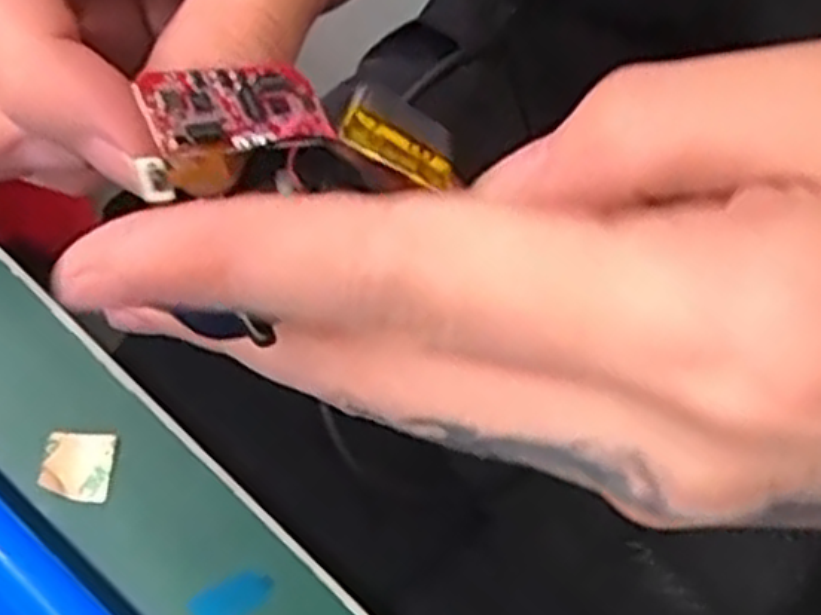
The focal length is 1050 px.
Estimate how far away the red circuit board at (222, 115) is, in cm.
16.0
